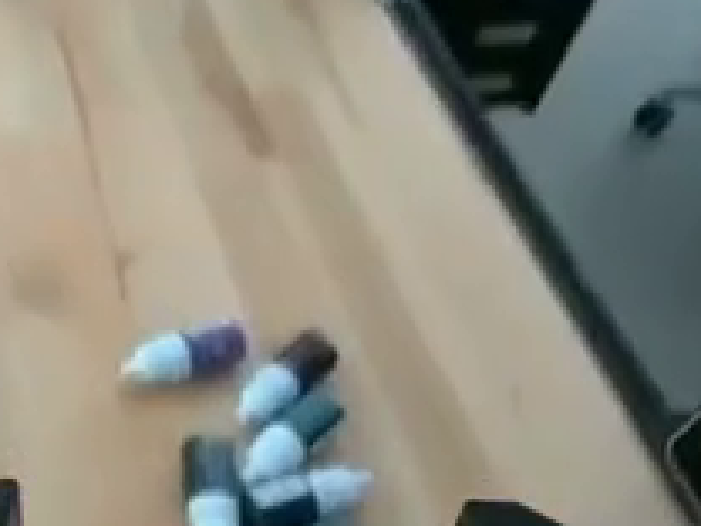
16 inches — is pixel (x=325, y=69) closer than that to the camera? Yes or no?
no
Work out how far pixel (x=62, y=466) is from the camera's viewpoint. In inches, please.
14.6
In this photo, does pixel (x=328, y=453) lie less than 10 inches from the point the shot was taken from? Yes or no?
no
Can you tell how far pixel (x=210, y=291) is from the camera? In inches, please.
17.5
How far back from pixel (x=433, y=453) is pixel (x=412, y=116) along the optical axis? In inches, please.
5.2
How far apart, point to point, are pixel (x=328, y=453) and pixel (x=412, y=116)? In inches, please.
8.1
What depth would a depth sensor at the camera report for pixel (x=439, y=524)? In inches, please.
15.8
how far away is pixel (x=433, y=453) from pixel (x=439, y=524)
In inches, please.
1.2
